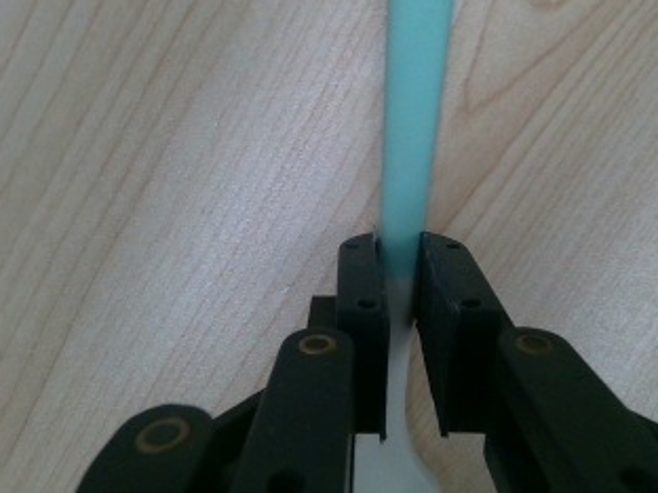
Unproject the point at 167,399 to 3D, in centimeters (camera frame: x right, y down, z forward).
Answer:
(-4.1, 3.9, 11.9)

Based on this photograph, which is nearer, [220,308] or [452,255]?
[452,255]

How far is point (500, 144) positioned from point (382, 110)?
29 mm

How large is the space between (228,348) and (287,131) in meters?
0.055

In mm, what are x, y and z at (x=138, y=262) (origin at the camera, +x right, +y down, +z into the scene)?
(-47, 4, 116)

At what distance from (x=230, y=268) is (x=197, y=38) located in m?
0.055

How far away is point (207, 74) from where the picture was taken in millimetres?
109

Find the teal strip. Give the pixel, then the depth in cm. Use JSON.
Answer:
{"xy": [414, 110], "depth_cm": 8.6}

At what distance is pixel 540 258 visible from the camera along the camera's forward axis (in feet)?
0.349

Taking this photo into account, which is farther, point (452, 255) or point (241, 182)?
point (241, 182)

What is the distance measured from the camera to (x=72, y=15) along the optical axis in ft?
0.364

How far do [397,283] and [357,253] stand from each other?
13 millimetres

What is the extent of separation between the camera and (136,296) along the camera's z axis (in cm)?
11.7

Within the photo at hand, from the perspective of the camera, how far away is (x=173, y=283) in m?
0.116

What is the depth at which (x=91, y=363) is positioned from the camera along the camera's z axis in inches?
4.72

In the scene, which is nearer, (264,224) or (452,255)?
(452,255)

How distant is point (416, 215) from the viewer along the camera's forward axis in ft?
0.310

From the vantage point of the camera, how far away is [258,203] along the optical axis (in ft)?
0.366
